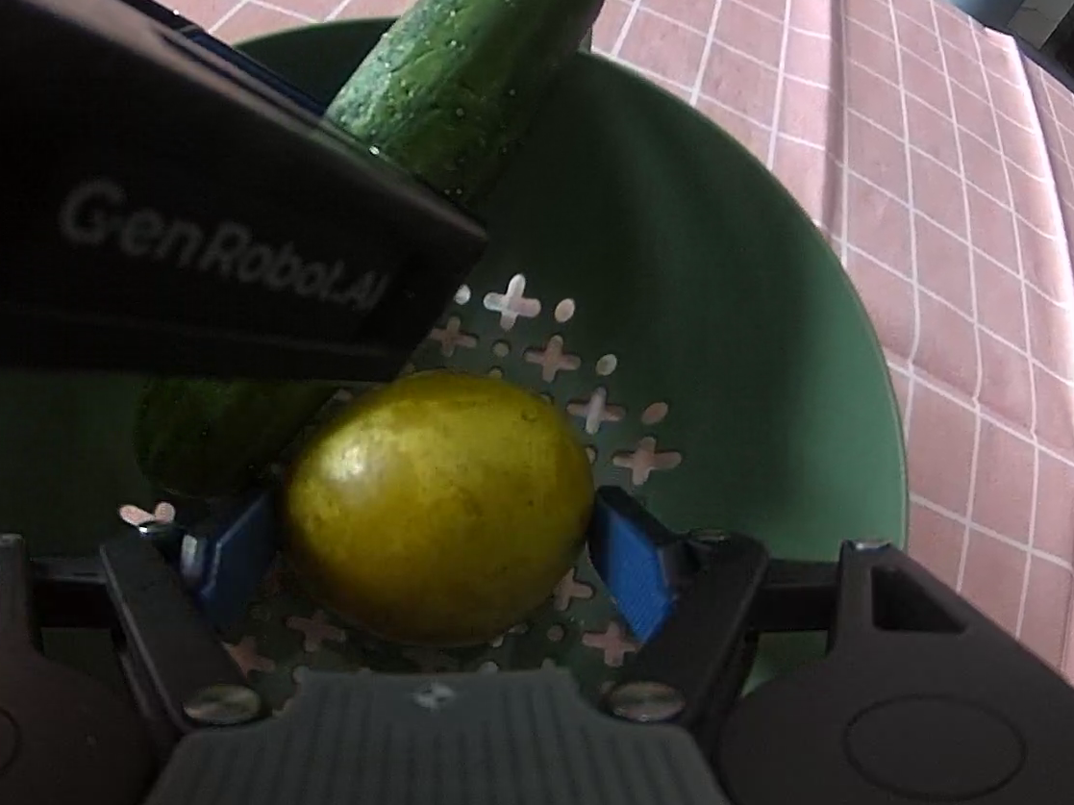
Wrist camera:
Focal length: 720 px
Query: To land on the green colander, should the lemon move up or down on screen?
Result: up
Query: Does the lemon have a width larger than 10 cm?
Result: no
Query: To end up at the green colander, should the lemon be nudged left or right?
Result: right
